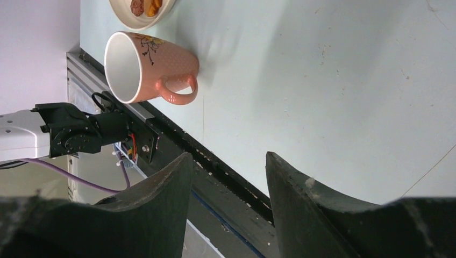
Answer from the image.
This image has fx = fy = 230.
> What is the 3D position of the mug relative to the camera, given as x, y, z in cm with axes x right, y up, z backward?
(-8.7, 7.0, -25.5)
